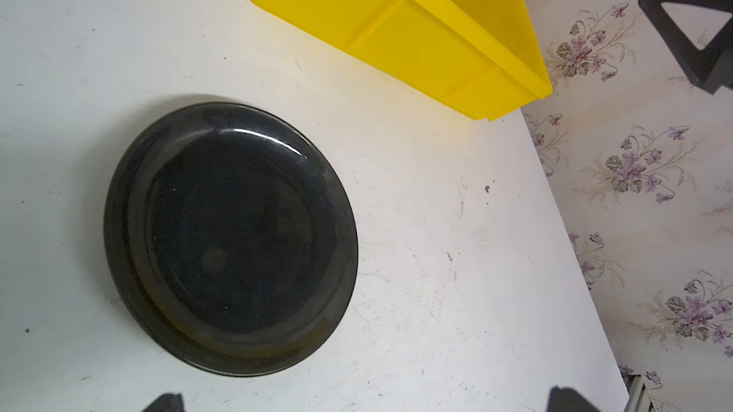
The side of the image the yellow plastic bin near [398, 27] must move toward to reach the black plate near [229, 238] is the left.
toward the yellow plastic bin near [398, 27], the camera-relative depth direction for the black plate near [229, 238]: farther
In image terms, the vertical direction the black plate near [229, 238] must move to reach the yellow plastic bin near [398, 27] is up.
